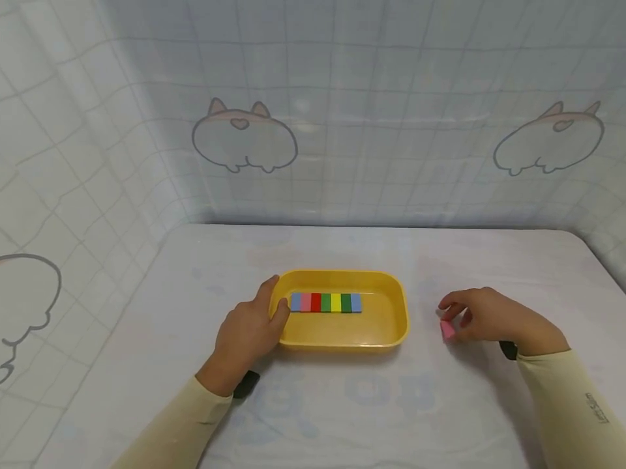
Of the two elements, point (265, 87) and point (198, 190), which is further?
point (198, 190)

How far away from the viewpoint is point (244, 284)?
65.4cm

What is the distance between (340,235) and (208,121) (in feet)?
1.303

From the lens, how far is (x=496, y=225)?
74.9 cm

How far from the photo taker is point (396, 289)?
21.86 inches

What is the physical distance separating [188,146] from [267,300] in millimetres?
383

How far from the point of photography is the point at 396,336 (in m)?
0.540

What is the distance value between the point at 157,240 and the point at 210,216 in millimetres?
142

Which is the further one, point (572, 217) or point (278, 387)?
point (572, 217)

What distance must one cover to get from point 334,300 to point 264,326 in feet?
0.575

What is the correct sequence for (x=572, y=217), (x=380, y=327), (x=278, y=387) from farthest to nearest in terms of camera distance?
1. (x=572, y=217)
2. (x=380, y=327)
3. (x=278, y=387)

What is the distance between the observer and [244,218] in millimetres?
789

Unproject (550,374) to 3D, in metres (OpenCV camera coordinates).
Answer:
(0.303, 0.198, 0.374)

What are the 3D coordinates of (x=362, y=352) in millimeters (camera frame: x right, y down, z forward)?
(88, 229, 528)

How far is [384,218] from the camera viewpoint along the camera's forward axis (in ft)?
2.518

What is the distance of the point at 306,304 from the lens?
0.596 metres

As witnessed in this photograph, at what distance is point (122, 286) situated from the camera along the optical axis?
0.592 metres

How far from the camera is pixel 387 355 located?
521 millimetres

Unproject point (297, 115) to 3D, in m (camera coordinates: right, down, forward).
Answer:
(-0.029, -0.241, 0.553)

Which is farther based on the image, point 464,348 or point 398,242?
point 398,242

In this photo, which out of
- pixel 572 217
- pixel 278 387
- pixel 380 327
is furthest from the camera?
pixel 572 217

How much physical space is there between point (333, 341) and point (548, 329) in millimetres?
328

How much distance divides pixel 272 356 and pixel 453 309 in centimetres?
33.5
